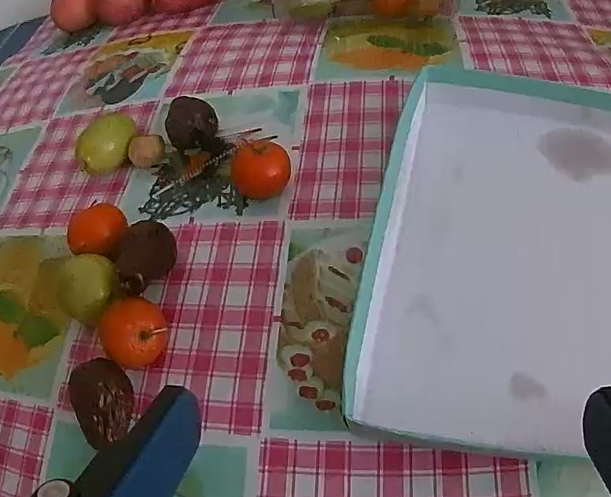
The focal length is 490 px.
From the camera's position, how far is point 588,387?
0.198 metres

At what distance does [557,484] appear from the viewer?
17.8 cm

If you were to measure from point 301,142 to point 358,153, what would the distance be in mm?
42

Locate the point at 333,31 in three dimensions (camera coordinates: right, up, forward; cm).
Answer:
(1.9, 19.6, 40.4)

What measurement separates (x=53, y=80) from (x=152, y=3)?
0.150m

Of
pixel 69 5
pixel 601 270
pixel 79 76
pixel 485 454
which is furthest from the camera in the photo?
pixel 69 5

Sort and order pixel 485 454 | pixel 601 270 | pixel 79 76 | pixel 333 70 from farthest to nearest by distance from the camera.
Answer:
pixel 79 76, pixel 333 70, pixel 601 270, pixel 485 454

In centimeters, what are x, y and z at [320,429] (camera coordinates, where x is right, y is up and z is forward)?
(0.5, -8.5, 21.6)

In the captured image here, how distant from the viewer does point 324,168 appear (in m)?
0.311

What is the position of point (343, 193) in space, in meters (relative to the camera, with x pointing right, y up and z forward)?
(0.023, 0.034, 0.295)

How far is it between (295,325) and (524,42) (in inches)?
12.12

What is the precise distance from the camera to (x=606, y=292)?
0.223 metres

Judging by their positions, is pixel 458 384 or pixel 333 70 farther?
pixel 333 70

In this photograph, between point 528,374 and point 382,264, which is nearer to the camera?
point 528,374

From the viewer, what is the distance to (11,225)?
0.333 metres

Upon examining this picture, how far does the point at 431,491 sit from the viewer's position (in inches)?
7.47

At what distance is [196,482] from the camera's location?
8.22 inches

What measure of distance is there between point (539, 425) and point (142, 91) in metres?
0.389

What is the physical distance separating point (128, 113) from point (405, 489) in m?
0.348

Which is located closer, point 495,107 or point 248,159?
point 248,159

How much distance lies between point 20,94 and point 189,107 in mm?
270

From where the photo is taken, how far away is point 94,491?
0.230 feet

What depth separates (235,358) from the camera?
244 mm
